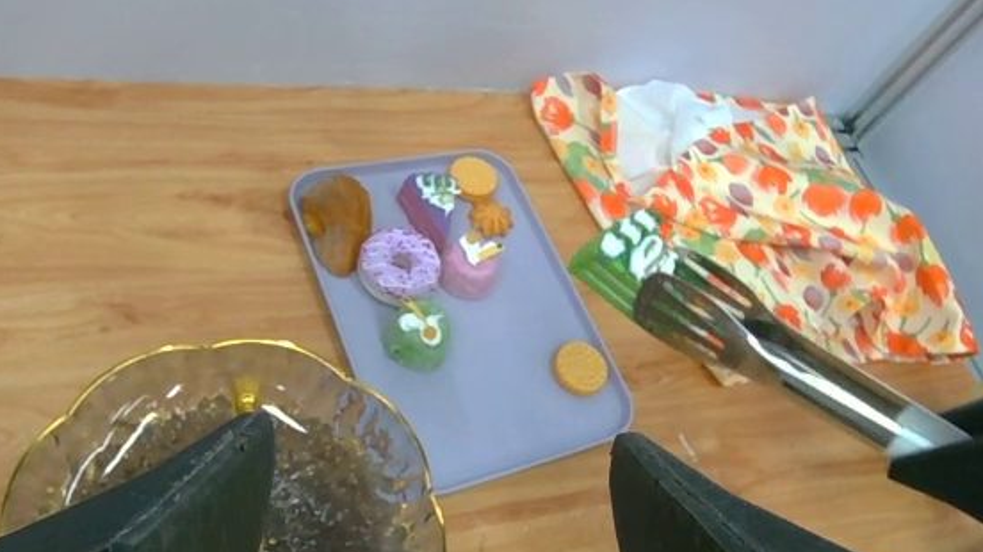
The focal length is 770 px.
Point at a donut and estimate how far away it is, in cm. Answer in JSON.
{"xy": [396, 259], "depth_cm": 63.6}
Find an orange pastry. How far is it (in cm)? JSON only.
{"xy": [333, 203], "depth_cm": 65.8}
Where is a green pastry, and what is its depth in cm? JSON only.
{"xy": [417, 337], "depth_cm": 59.4}
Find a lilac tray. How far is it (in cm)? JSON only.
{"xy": [495, 419], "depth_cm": 61.3}
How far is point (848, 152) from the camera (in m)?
0.975
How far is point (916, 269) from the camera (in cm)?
79.1
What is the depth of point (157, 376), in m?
0.300
